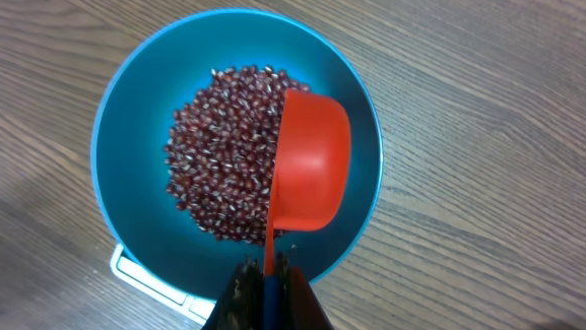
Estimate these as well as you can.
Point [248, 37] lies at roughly 204 millimeters from the camera.
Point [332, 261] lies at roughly 184 millimeters from the camera.
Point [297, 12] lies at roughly 283 millimeters from the camera.
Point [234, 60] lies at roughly 228 millimeters from the camera.
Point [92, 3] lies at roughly 289 millimeters from the camera.
